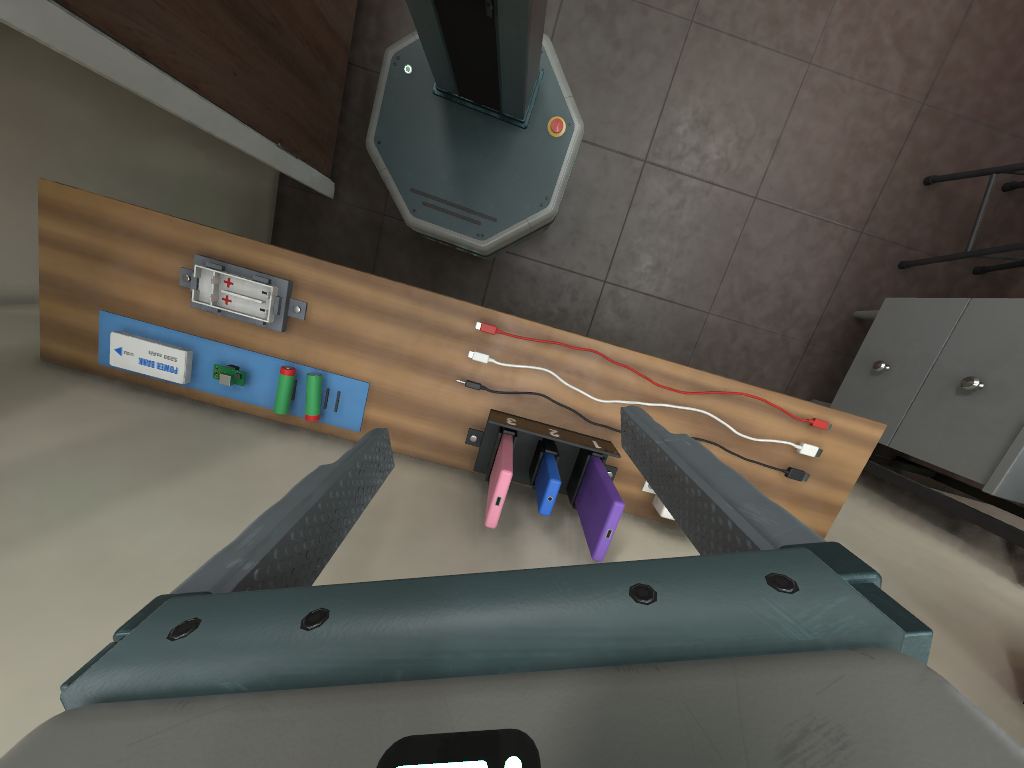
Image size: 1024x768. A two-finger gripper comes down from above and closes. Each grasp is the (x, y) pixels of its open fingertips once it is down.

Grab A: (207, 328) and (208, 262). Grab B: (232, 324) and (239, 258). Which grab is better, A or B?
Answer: B

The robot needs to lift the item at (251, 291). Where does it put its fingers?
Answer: [[245, 329], [254, 260]]

